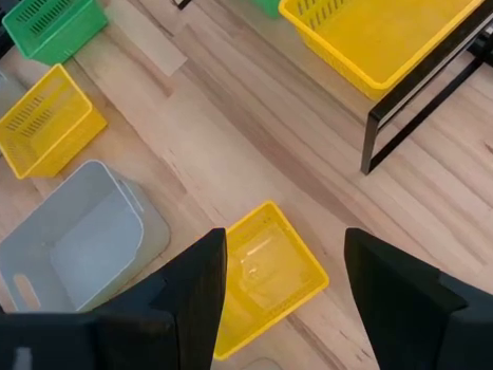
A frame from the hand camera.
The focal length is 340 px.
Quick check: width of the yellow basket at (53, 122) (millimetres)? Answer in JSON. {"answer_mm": 157}
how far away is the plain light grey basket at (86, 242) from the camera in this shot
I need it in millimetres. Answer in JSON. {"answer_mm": 505}
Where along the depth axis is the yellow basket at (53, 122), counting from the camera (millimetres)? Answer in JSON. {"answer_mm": 567}
